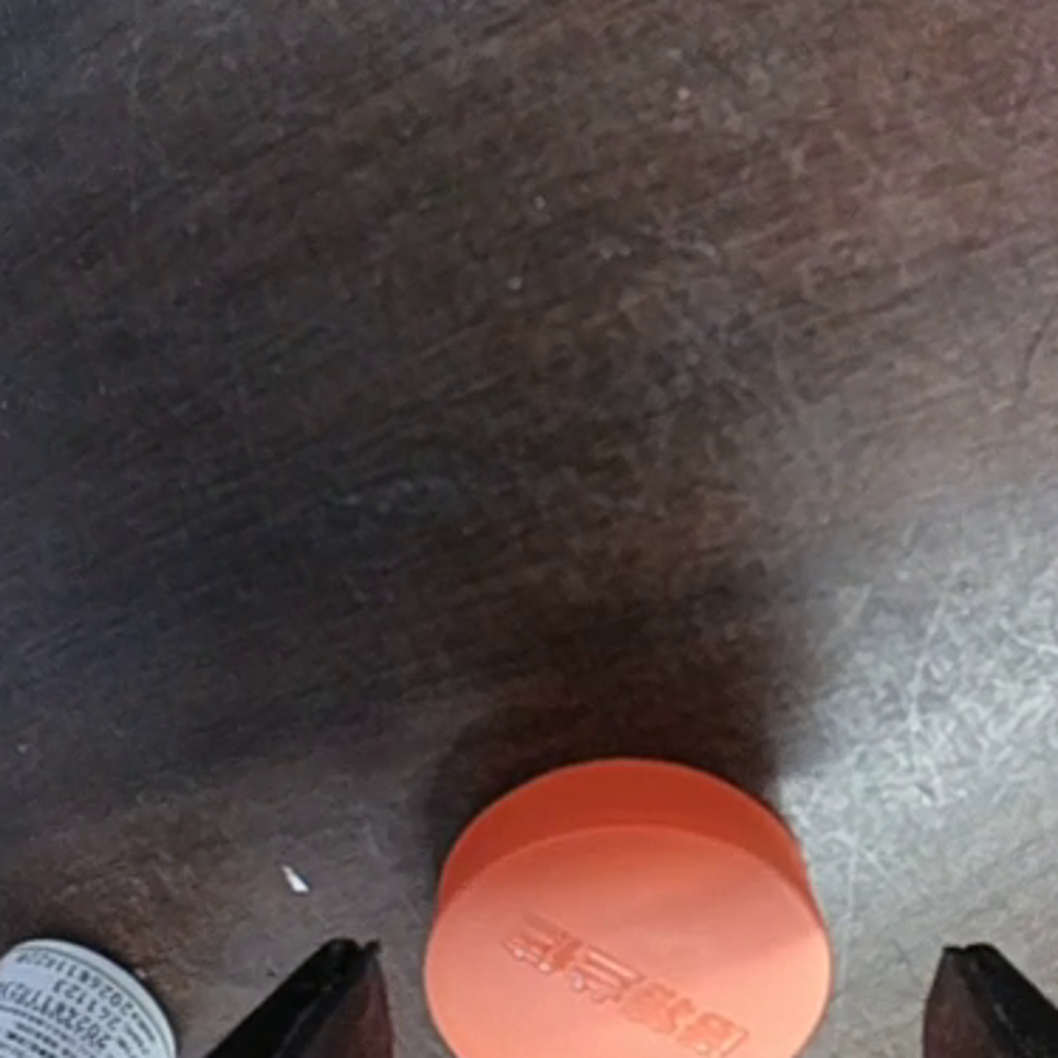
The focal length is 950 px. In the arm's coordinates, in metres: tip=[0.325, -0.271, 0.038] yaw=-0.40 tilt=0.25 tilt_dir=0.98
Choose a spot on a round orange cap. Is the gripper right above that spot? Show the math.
Round orange cap: at (629, 960)
Spot straight below the gripper: (655, 931)
Error right in the image ≈ -0.003 m
Error up in the image ≈ -0.005 m
Image right, in the arm's axes = (cos(yaw), sin(yaw)) = (cos(-0.40), sin(-0.40)) = (0.921, -0.389)
Image up, in the arm's axes = (-sin(yaw), cos(yaw)) = (0.389, 0.921)
Move = error right · image right + error up · image up = -0.003 · (0.921, -0.389) + (-0.005) · (0.389, 0.921) = (-0.005, -0.003) m
Target = tip + move = (0.325, -0.271) + (-0.005, -0.003) = (0.320, -0.274) m
Distance to move = √((-0.005)² + (-0.003)²) = 0.006 m
Lined up (within 0.02 m)? 0.006 < 0.02, so yes
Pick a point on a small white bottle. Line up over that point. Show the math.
Small white bottle: at (63, 1050)
Spot straight below the gripper: (655, 931)
Error right in the image ≈ -0.085 m
Error up in the image ≈ -0.026 m
Image right, in the arm's axes = (cos(yaw), sin(yaw)) = (cos(-0.40), sin(-0.40)) = (0.921, -0.389)
Image up, in the arm's axes = (-sin(yaw), cos(yaw)) = (0.389, 0.921)
Move = error right · image right + error up · image up = -0.085 · (0.921, -0.389) + (-0.026) · (0.389, 0.921) = (-0.088, 0.009) m
Target = tip + move = (0.325, -0.271) + (-0.088, 0.009) = (0.237, -0.262) m
Distance to move = √((-0.088)² + 0.009²) = 0.088 m
Lined up to begin with (within 0.02 m)? 0.088 ≥ 0.02, so no
